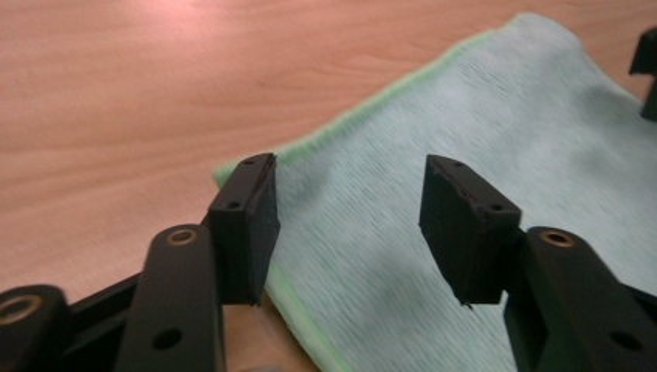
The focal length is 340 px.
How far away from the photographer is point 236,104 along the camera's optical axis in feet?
0.459

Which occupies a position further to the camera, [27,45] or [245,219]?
[27,45]

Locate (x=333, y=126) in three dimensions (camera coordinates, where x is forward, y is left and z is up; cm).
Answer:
(14.7, -0.2, 2.6)

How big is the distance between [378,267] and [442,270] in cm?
3.7

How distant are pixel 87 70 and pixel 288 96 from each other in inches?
3.11

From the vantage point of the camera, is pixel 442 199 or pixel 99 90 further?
pixel 99 90

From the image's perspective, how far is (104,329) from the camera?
0.060 metres

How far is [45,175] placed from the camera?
0.357ft

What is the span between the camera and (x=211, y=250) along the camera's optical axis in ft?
0.223

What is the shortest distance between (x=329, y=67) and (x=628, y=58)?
0.235 meters

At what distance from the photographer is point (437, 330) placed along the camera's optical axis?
0.387 ft

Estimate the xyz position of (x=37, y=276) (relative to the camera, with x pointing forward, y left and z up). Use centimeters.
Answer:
(9.6, 8.4, -2.6)

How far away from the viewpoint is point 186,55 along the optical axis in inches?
5.71

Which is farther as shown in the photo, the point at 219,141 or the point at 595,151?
the point at 595,151

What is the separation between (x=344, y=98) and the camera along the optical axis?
157 mm

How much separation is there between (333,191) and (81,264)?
3.38 inches

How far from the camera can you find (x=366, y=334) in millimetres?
112

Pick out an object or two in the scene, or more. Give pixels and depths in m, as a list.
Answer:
- cloth (479, 155): 0.161 m
